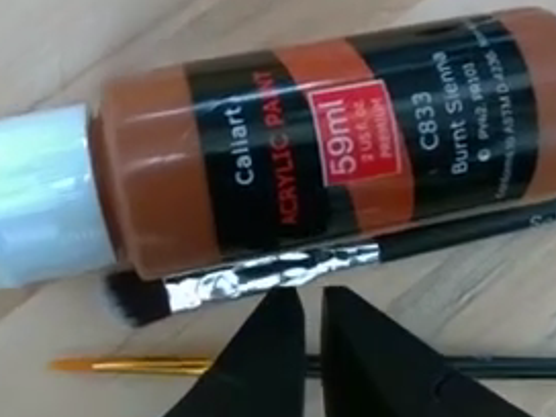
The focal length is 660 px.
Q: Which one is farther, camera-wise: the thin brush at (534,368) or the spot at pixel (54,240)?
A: the thin brush at (534,368)
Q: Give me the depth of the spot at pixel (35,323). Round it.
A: 5 in
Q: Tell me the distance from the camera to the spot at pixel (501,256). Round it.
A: 5 in
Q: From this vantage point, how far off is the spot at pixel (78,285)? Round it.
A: 5 in
